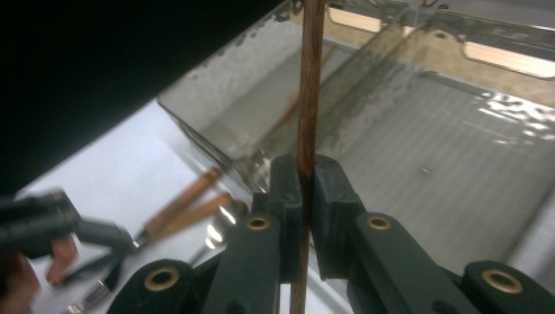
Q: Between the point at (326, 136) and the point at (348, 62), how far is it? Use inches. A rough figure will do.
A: About 3 inches, straight-line.
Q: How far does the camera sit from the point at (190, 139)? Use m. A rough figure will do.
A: I'd say 0.35 meters.
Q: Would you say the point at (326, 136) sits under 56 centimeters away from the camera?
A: yep
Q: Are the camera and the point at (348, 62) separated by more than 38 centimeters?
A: nope
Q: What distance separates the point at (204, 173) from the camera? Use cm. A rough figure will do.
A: 34 centimeters, roughly.
